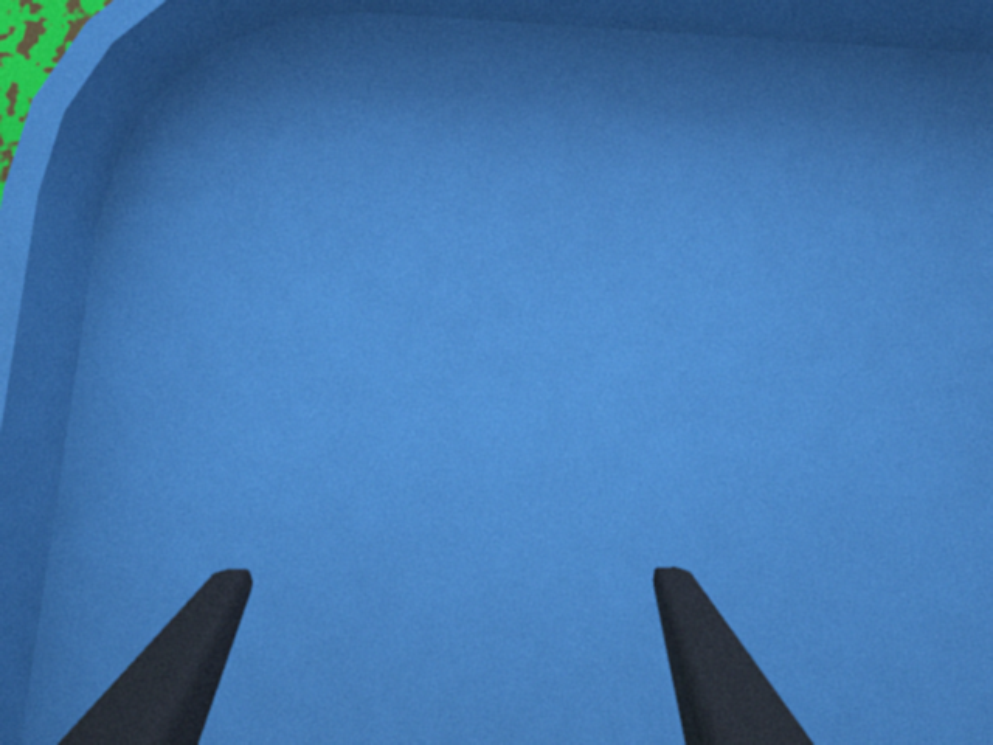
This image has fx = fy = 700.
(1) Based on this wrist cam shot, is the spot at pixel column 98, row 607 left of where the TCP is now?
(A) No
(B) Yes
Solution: B
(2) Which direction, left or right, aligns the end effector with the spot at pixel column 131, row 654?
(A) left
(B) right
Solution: A
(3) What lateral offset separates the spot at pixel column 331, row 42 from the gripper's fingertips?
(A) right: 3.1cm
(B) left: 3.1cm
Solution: B
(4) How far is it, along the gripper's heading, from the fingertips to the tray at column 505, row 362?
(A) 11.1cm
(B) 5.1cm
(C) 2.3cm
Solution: B
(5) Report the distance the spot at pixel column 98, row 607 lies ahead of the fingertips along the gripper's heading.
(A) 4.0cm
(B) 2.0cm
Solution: B
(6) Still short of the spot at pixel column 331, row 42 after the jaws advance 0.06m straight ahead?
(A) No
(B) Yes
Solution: B
